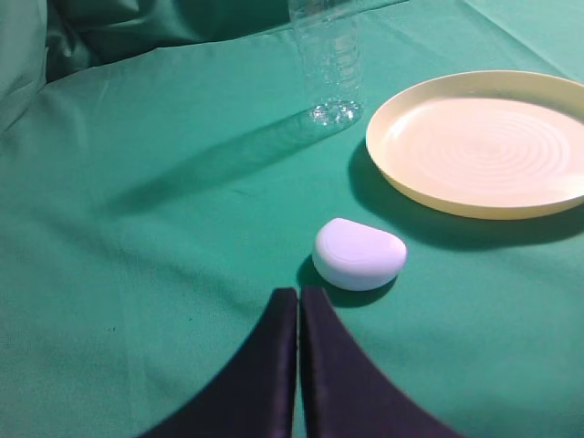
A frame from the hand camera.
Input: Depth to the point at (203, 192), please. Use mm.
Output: Around 405 mm.
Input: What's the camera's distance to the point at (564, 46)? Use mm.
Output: Around 444 mm.
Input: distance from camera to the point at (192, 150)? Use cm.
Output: Around 46.6 cm.
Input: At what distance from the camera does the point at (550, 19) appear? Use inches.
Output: Around 19.3 in.
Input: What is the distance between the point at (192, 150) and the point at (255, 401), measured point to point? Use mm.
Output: Around 418 mm.
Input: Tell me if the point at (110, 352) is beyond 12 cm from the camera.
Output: Yep.
